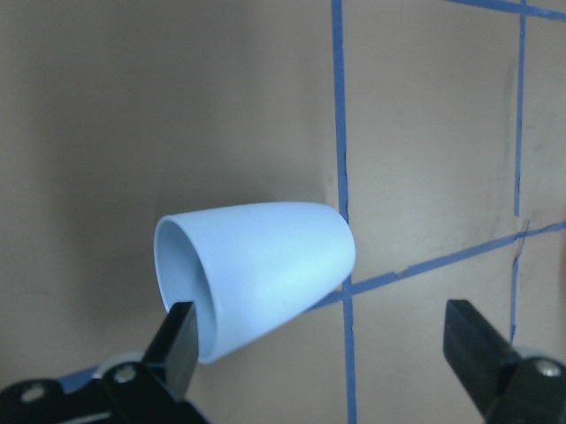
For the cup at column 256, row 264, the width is 0.072m.
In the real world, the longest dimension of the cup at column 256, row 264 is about 0.117m.
